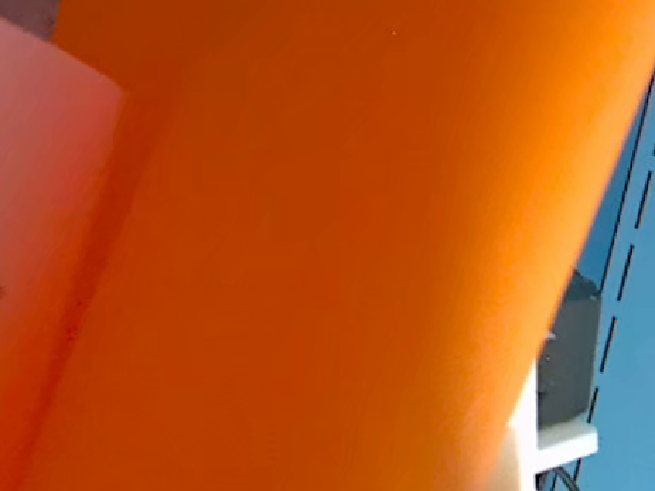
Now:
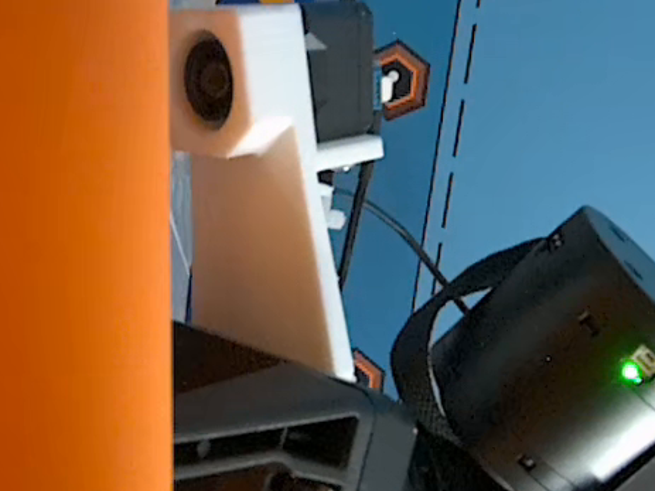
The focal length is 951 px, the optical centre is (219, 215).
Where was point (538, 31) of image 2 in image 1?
out of view
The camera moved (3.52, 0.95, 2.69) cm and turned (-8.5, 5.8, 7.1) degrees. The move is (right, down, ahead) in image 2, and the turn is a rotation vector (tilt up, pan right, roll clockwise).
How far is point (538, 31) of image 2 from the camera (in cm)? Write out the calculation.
Match in image 1: out of view, so can't triangulate
Depth by eye ≈ 58.5 cm
